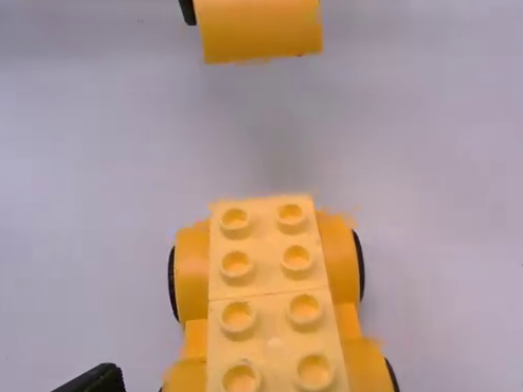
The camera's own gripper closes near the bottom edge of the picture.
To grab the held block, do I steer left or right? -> left
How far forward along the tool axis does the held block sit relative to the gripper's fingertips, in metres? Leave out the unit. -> 0.054
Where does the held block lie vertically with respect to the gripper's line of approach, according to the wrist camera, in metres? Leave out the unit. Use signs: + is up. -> 0.076
